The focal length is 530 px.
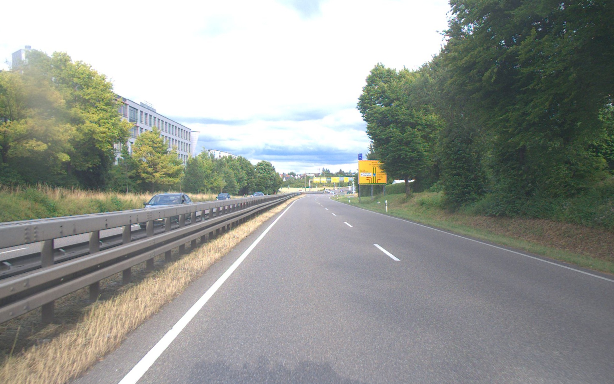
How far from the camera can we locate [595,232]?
1884 centimetres

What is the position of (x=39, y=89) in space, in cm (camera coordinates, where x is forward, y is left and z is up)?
(3960, 1977, 724)

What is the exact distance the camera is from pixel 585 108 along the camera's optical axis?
21.5 m

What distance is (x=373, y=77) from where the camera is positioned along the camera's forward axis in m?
54.0

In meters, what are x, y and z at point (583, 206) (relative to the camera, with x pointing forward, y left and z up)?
(20.41, -10.61, -0.51)

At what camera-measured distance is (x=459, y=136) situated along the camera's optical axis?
36.3 meters

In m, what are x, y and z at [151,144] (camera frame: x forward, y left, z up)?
(78.56, 22.93, 6.66)

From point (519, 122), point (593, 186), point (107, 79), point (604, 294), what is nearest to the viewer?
point (604, 294)

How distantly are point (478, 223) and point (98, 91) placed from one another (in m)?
36.8

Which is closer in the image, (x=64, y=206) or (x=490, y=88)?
(x=490, y=88)

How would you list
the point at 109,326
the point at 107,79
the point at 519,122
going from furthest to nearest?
1. the point at 107,79
2. the point at 519,122
3. the point at 109,326

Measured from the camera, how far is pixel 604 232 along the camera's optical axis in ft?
60.2

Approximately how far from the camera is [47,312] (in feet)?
19.3

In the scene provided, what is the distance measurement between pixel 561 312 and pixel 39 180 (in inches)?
1765

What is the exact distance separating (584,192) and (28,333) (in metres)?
22.1

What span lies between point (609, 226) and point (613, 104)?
480cm

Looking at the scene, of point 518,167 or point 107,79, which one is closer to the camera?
point 518,167

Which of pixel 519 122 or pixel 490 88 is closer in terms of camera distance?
pixel 490 88

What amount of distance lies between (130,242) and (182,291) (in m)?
1.30

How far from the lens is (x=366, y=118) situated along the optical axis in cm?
5740

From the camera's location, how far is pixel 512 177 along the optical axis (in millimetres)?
27312

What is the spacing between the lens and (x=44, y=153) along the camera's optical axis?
4230 centimetres

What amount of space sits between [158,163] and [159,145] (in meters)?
2.67
